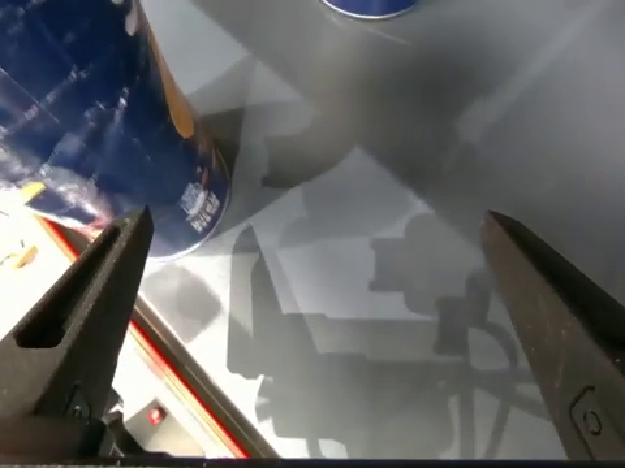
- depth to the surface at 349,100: 21 centimeters
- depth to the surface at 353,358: 18 centimeters
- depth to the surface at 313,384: 18 centimeters
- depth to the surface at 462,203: 20 centimeters
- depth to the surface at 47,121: 8 centimeters
